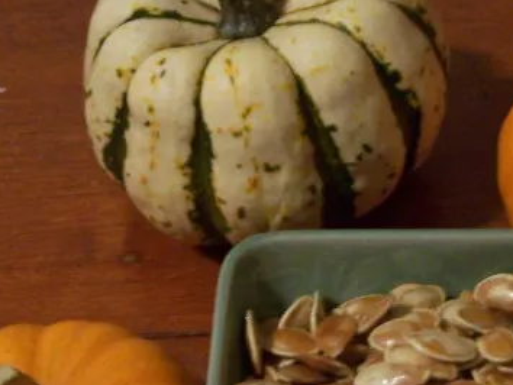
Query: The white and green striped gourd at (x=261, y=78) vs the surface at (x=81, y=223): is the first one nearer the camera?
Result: yep
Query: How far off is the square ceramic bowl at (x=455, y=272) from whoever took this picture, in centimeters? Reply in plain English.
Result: Along the camera's viewing axis, the square ceramic bowl at (x=455, y=272) is 40.1 cm out.
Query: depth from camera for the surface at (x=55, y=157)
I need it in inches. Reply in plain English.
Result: From where the picture was taken, the surface at (x=55, y=157) is about 18.5 in away.
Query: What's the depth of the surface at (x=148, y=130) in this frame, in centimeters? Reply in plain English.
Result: The surface at (x=148, y=130) lies at roughly 40.0 cm from the camera.
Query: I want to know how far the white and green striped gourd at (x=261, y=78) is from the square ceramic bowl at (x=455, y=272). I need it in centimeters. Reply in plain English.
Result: The distance from the white and green striped gourd at (x=261, y=78) to the square ceramic bowl at (x=455, y=272) is 7.0 cm.
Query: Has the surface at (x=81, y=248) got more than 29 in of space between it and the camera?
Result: nope
